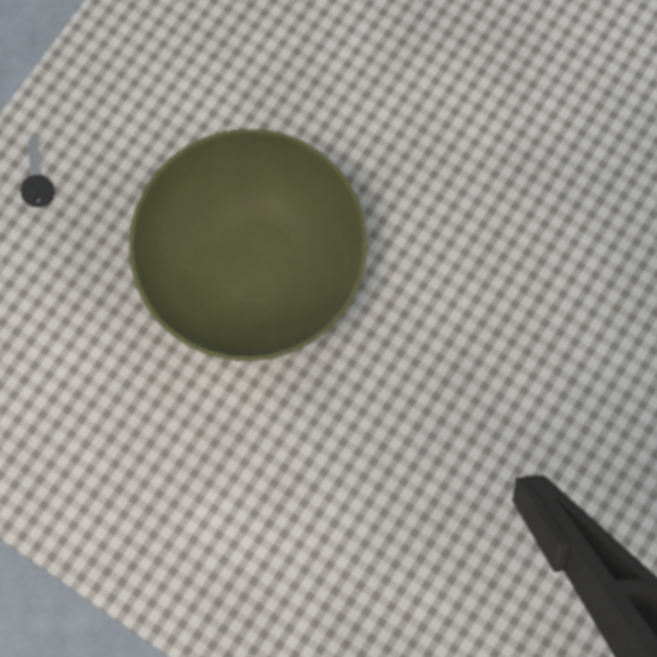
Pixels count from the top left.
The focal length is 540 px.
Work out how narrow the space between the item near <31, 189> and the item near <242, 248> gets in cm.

9 cm

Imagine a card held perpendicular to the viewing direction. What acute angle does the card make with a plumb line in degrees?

81°

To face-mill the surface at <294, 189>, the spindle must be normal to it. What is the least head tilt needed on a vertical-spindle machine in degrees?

46°

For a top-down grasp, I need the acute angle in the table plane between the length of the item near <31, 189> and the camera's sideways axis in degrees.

84°

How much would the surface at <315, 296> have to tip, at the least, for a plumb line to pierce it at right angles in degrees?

40°

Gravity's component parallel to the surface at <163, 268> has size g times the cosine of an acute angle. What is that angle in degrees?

37°

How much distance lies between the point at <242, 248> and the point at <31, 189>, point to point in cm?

16 cm

